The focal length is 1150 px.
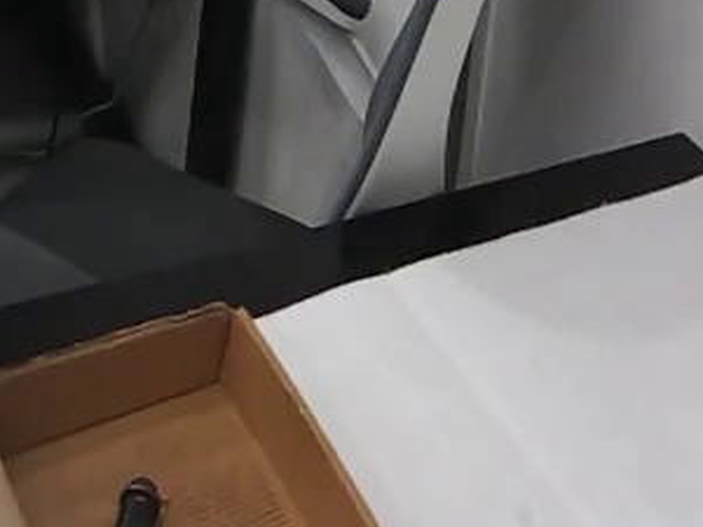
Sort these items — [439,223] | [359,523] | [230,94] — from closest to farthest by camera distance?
[359,523]
[439,223]
[230,94]

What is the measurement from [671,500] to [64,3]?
1.45 meters

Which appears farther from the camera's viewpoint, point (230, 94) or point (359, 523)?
point (230, 94)

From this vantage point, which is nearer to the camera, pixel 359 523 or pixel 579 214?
pixel 359 523

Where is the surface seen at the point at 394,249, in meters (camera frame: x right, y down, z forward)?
(0.026, -0.008, 0.683)

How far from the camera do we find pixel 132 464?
1.664 feet

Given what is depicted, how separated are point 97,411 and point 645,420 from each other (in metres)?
0.27

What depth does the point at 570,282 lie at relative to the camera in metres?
0.68

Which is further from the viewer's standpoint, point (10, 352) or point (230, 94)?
point (230, 94)

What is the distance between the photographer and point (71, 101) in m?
1.76

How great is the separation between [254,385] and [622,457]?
7.35 inches

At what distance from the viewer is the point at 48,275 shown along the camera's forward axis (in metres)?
0.63

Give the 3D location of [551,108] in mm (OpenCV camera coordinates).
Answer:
(168, -130, 969)

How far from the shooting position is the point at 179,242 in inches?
40.53

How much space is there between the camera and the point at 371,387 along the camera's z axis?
57.7cm

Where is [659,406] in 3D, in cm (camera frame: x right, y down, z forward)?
(16.3, 7.5, 60.1)

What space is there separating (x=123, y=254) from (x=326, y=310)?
0.43m

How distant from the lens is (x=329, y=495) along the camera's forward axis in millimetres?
475

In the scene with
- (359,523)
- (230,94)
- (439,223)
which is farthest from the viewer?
(230,94)

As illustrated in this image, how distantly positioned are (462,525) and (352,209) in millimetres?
304

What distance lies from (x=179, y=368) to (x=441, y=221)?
237 millimetres

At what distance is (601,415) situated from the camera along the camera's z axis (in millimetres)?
587

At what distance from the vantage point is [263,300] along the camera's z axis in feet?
2.04
